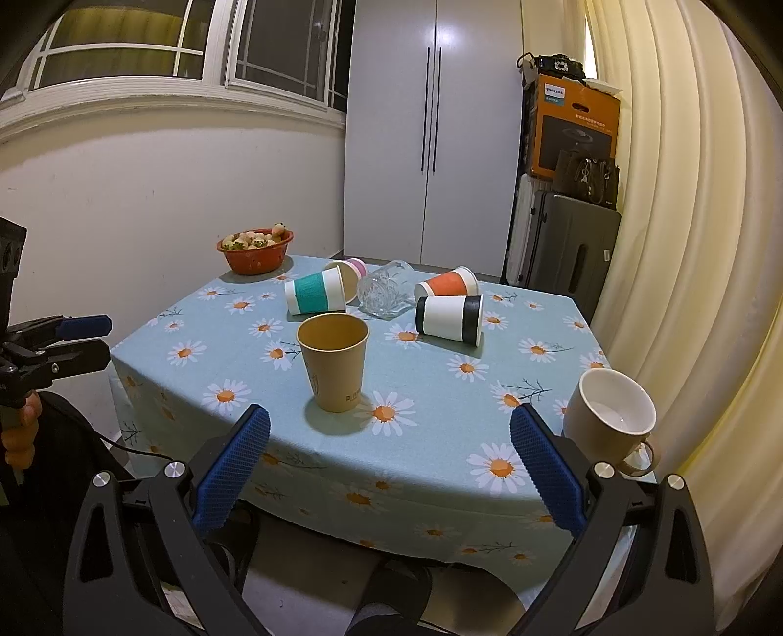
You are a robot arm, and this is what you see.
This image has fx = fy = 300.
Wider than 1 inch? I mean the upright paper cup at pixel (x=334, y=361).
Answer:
Yes
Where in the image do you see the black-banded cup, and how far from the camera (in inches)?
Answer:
(x=449, y=316), 15.9 inches
